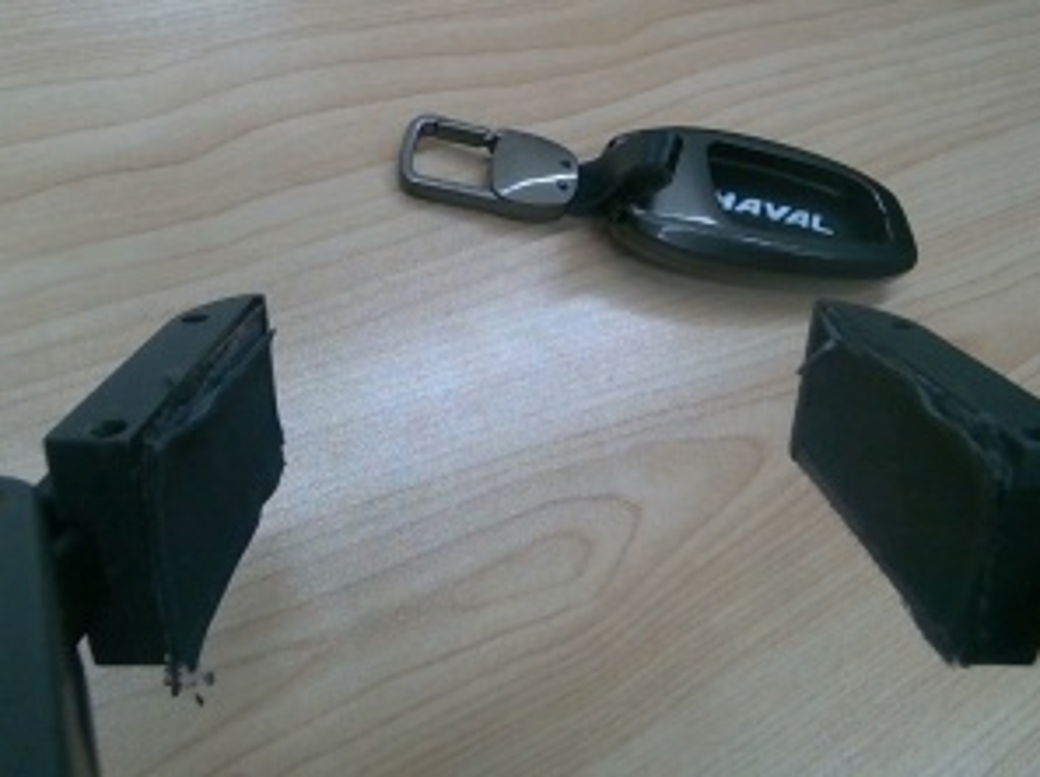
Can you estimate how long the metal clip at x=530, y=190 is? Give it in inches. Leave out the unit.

1.7

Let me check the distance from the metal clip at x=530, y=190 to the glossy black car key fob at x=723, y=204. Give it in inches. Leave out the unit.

1.8

